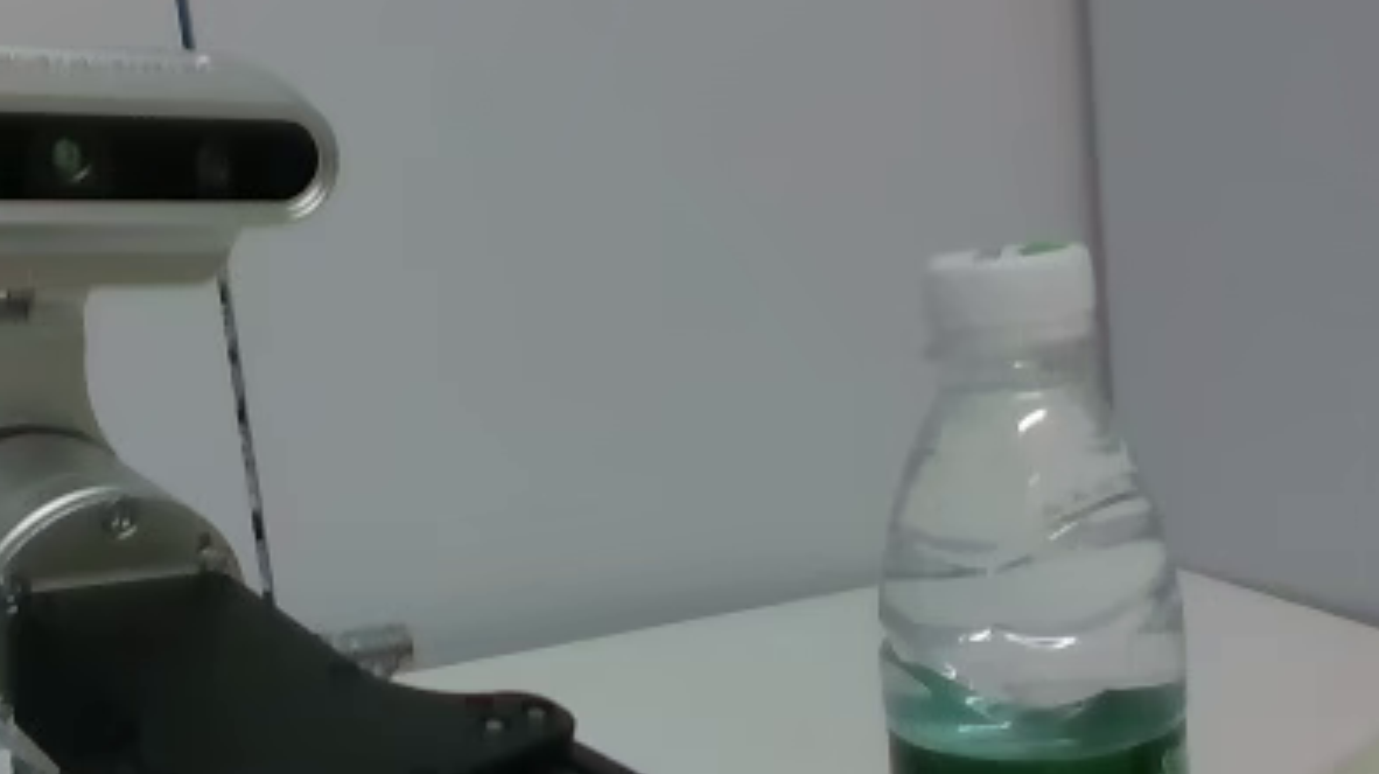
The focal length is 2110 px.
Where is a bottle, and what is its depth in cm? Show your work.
Location: (1034, 611)
Endpoints: (887, 693), (1181, 681)
Apparent size = √((1181 − 887)² + (693 − 681)²) = 294 px
True size ≈ 5.6 cm
Depth = focal length × true size ÷ apparent size = 2110 × 5.6 ÷ 294 = 40.2 cm
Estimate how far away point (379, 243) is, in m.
0.818
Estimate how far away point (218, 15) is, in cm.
78.9
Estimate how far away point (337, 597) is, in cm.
83.9
